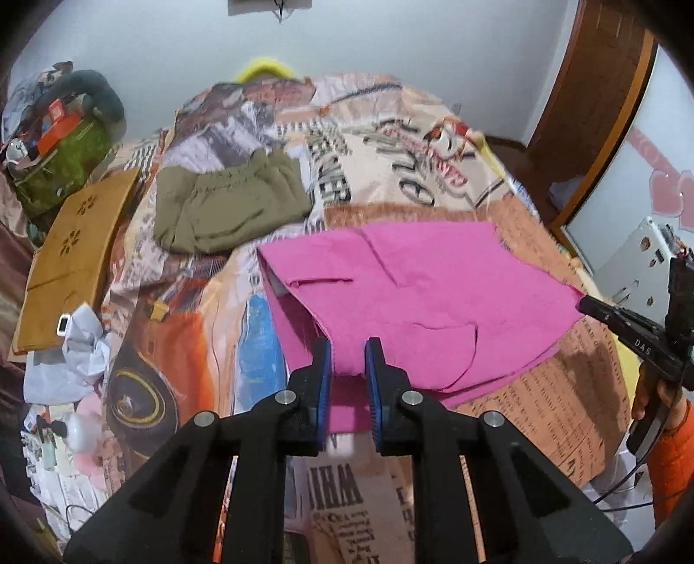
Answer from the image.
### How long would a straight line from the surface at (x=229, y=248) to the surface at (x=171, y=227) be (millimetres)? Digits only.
114

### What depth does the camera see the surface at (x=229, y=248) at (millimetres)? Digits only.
369

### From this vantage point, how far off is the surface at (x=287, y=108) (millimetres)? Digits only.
574

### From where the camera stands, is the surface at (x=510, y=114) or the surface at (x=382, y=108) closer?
surface at (x=382, y=108)

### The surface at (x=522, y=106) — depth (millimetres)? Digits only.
1517

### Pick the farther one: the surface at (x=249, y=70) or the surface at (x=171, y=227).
surface at (x=249, y=70)

